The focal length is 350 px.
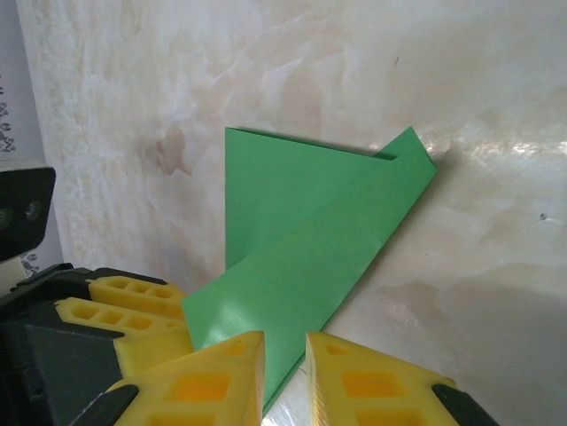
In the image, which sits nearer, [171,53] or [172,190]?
[171,53]

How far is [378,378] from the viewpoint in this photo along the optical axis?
2.80 inches

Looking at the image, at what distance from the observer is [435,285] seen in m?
0.09

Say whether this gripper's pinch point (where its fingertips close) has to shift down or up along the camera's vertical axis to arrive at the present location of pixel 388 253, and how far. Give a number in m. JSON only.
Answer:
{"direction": "up", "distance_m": 0.025}

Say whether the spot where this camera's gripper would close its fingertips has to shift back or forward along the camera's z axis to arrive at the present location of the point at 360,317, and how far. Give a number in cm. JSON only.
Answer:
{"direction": "forward", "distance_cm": 1.8}

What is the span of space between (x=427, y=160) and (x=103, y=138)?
0.29 m

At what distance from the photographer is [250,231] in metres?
0.15

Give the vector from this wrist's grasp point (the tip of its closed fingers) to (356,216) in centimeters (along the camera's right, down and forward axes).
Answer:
(2.0, -3.5, 0.3)

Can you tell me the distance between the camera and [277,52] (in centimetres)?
11.9

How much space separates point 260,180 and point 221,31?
0.210 feet

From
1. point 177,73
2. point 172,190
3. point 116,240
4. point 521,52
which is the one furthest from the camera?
point 116,240

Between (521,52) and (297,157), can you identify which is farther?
(297,157)

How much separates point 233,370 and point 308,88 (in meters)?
0.09

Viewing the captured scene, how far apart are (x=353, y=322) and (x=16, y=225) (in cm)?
15.0

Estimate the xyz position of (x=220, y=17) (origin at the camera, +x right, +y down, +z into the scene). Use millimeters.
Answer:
(-26, -81, 140)

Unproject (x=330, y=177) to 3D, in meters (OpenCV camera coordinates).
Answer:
(0.014, -0.012, 0.109)

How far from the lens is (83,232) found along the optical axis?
435 millimetres

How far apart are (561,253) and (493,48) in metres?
0.04

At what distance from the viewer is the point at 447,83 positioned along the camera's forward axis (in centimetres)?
7.9

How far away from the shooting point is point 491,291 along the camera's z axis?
80 mm

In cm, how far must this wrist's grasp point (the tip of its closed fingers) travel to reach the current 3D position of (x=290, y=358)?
3.8

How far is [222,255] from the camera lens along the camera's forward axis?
6.81 inches

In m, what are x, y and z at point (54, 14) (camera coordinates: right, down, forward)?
(-0.237, -0.209, 0.357)

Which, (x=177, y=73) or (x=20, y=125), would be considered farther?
(x=20, y=125)

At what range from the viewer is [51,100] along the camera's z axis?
0.45 meters

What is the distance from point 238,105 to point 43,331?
0.12 m

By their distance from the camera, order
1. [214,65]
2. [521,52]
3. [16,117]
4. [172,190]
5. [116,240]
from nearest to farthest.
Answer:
[521,52] < [214,65] < [172,190] < [116,240] < [16,117]
